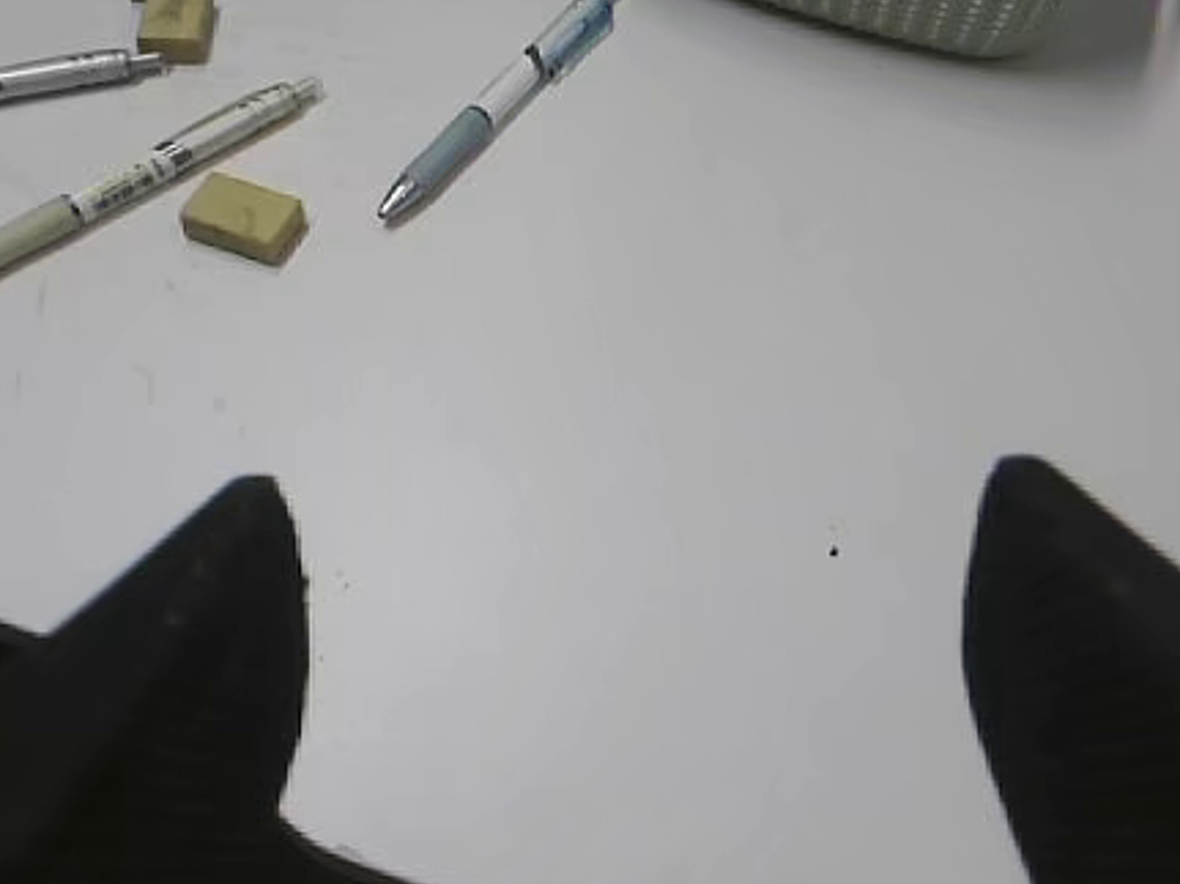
If the image were rotated a full 360 degrees, which side would the eraser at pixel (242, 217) be on, left or right?
left
Is it true that the eraser is anywhere but the right half of the image?
yes
